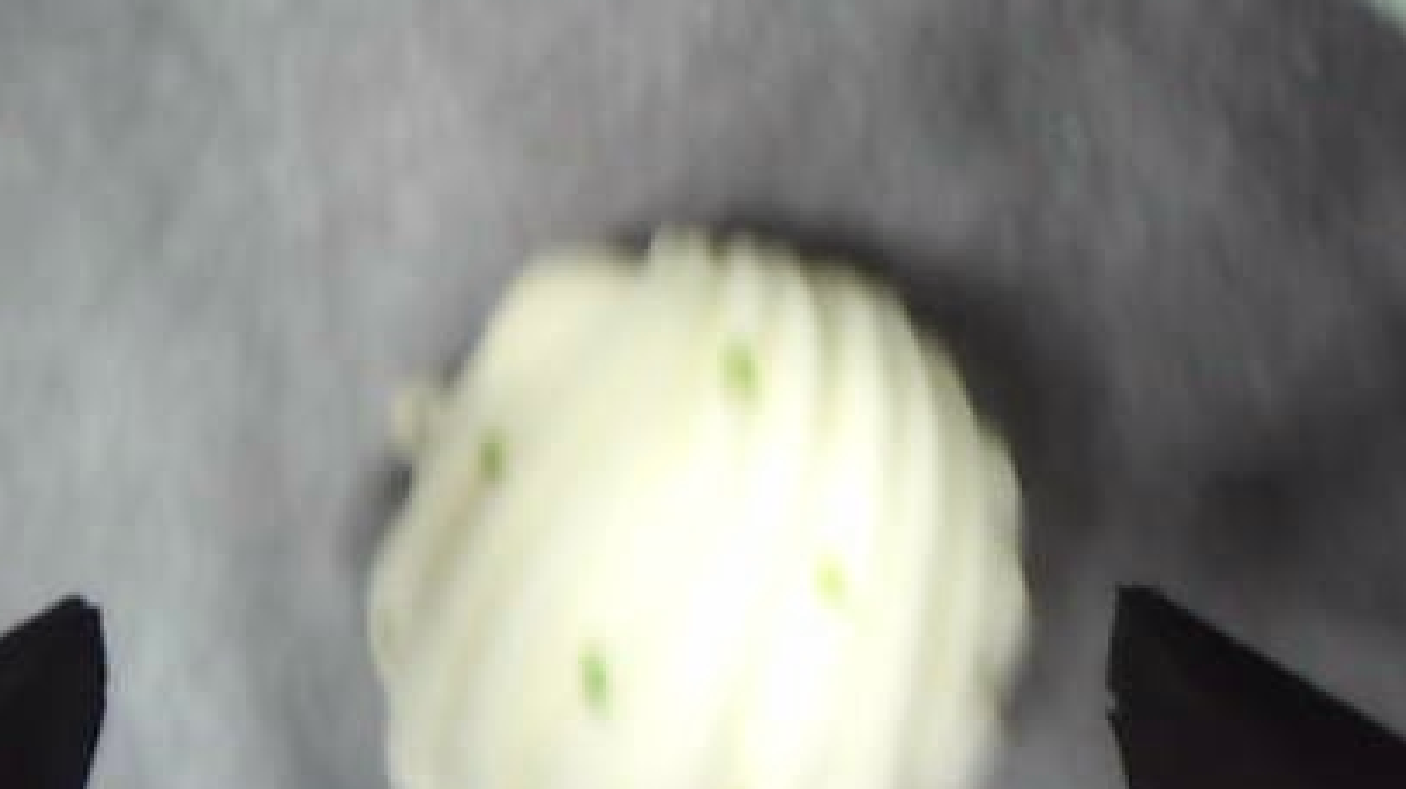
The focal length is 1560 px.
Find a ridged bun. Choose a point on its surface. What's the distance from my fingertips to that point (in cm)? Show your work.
Where the fingertips would meet: at (618, 647), depth: about 12.3 cm
Ridged bun: at (701, 600), depth: about 11.3 cm
Forward = object depth - fingertip depth = 11.3 - 12.3 = -1.0 cm
Right of the fingertips: about 0.6 cm
Down from the fingertips: about -0.6 cm
Straight-line distance = sqrt(forward^2 + right^2 + down^2) = sqrt((-1.0)^2 + 0.6^2 + (-0.6)^2) = 1.3 cm
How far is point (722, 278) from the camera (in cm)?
12.3
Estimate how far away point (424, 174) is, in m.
0.145
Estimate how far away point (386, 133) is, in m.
0.145
